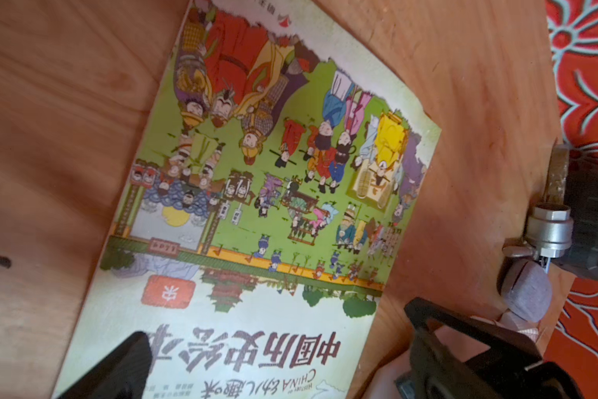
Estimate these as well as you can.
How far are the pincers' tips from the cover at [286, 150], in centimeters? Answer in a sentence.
The straight-line distance between the gripper tips and the cover at [286, 150] is 8.5 cm.
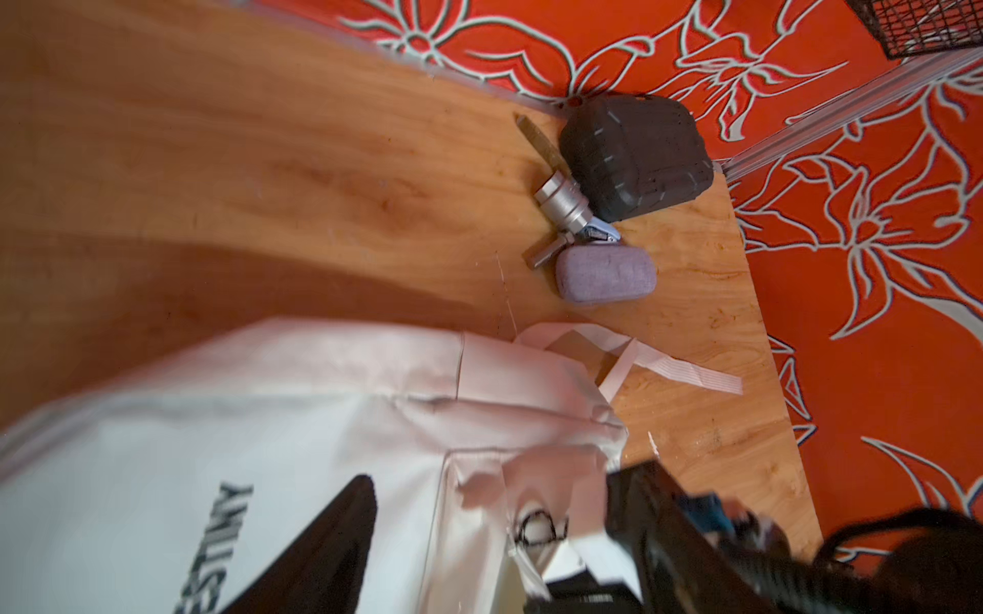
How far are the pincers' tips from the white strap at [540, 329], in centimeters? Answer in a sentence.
The straight-line distance between the gripper tips and the white strap at [540, 329] is 28.6 cm.
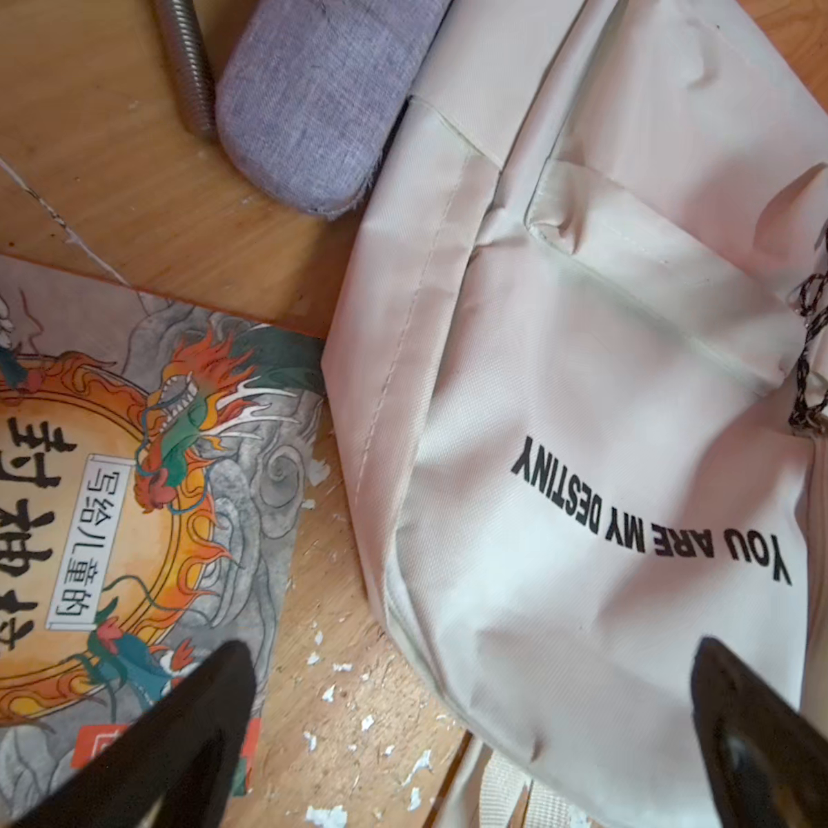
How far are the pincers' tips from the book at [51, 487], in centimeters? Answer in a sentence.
The straight-line distance between the gripper tips and the book at [51, 487] is 16.2 cm.
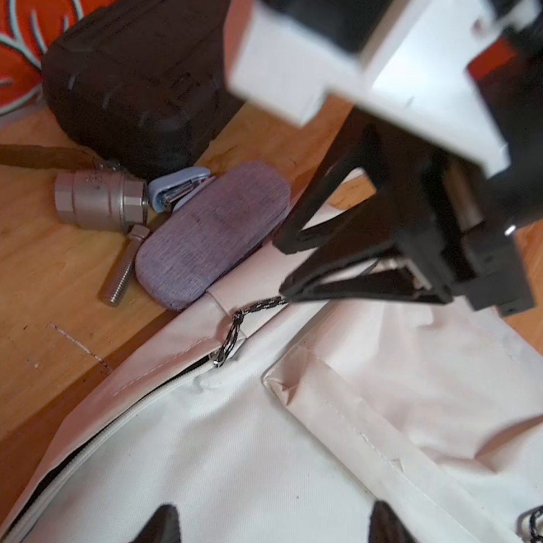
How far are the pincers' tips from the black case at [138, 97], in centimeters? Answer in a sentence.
The straight-line distance between the gripper tips and the black case at [138, 97] is 31.8 cm.
